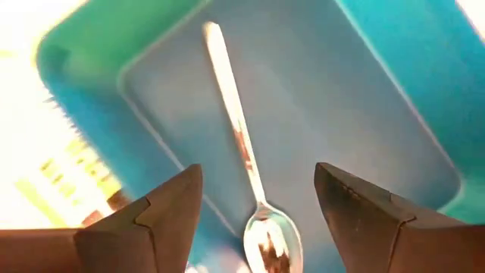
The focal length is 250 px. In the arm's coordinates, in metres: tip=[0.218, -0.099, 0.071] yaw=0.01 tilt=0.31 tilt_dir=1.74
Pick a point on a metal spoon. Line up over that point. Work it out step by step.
Metal spoon: pixel (242, 144)
Where the gripper would land: (259, 153)
Gap right in the image ≈ -0.013 m
Gap up in the image ≈ 0.007 m
Image right, in the arm's axes = (cos(yaw), sin(yaw)) = (cos(0.01), sin(0.01)) = (1.000, 0.010)
Image up, in the arm's axes = (-sin(yaw), cos(yaw)) = (-0.010, 1.000)
Move = gap right * image right + gap up * image up = -0.013 * (1.000, 0.010) + 0.007 * (-0.010, 1.000) = (-0.013, 0.007) m
New position = tip + move = (0.218, -0.099) + (-0.013, 0.007) = (0.205, -0.092) m
Distance to move = sqrt((-0.013)^2 + 0.007^2) = 0.015 m
Lined up to begin with (within 0.02 m)? 0.015 < 0.02, so yes
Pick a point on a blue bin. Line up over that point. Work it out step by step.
Blue bin: pixel (364, 98)
Where the gripper would land: (259, 153)
Gap right in the image ≈ 0.078 m
Gap up in the image ≈ 0.041 m
Image right, in the arm's axes = (cos(yaw), sin(yaw)) = (cos(0.01), sin(0.01)) = (1.000, 0.010)
Image up, in the arm's axes = (-sin(yaw), cos(yaw)) = (-0.010, 1.000)
Move = gap right * image right + gap up * image up = 0.078 * (1.000, 0.010) + 0.041 * (-0.010, 1.000) = (0.078, 0.042) m
New position = tip + move = (0.218, -0.099) + (0.078, 0.042) = (0.296, -0.057) m
Distance to move = sqrt(0.078^2 + 0.042^2) = 0.089 m
Lined up to begin with (within 0.02 m)? 0.089 >= 0.02, so no
